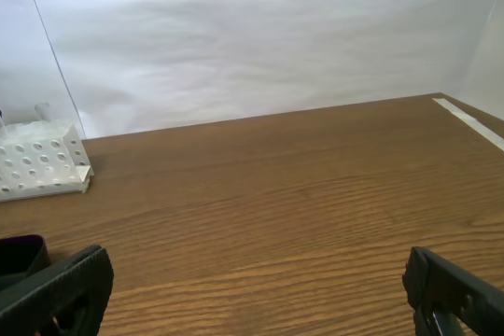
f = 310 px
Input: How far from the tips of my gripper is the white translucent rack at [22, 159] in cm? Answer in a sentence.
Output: The distance separating the white translucent rack from the fingertips is 44.7 centimeters.
